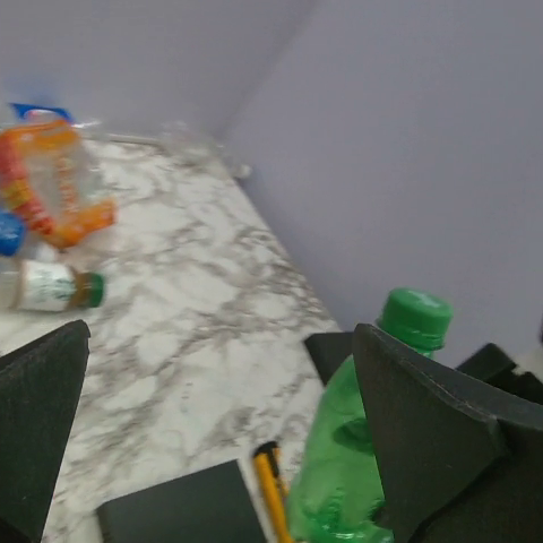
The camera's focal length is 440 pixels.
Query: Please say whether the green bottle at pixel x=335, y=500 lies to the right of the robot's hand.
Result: Yes.
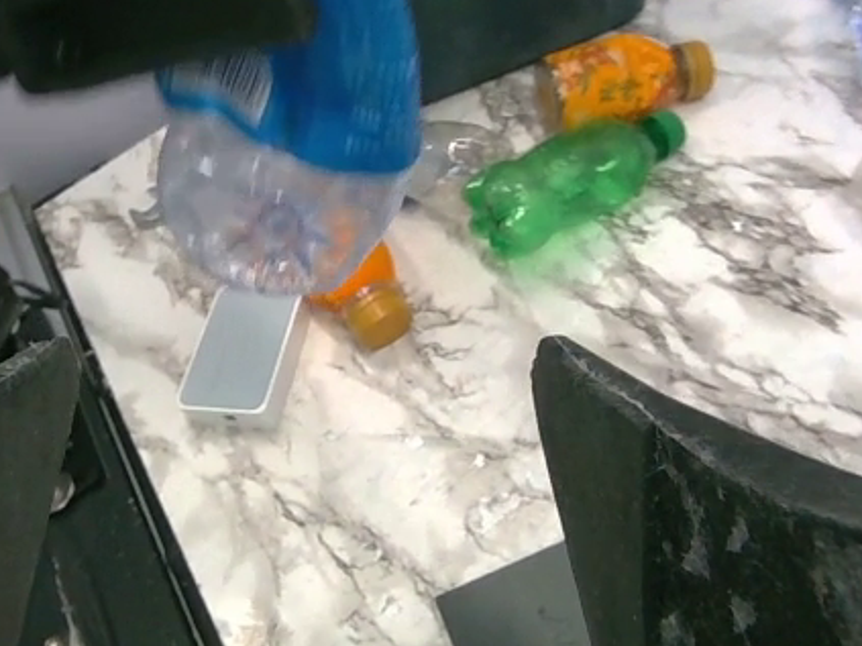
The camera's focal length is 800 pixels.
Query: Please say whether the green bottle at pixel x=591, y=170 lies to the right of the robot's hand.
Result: Yes.
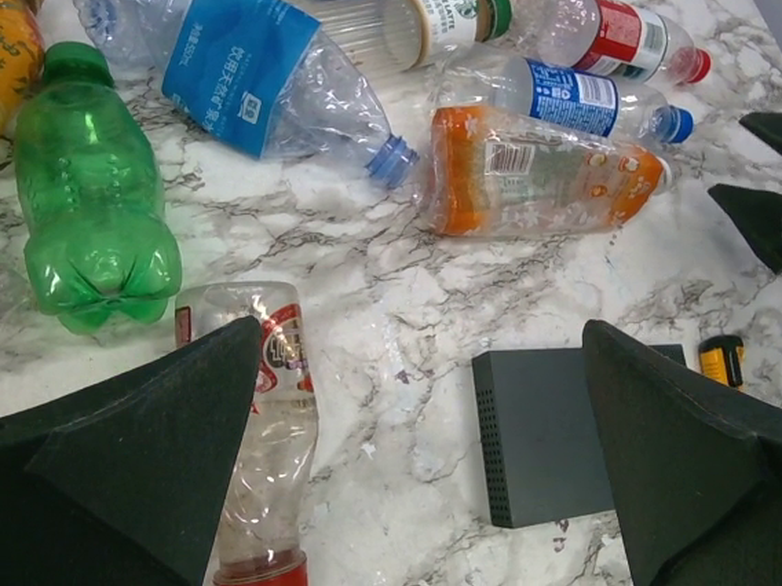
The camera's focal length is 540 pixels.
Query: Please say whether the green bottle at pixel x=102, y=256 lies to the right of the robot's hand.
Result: No.
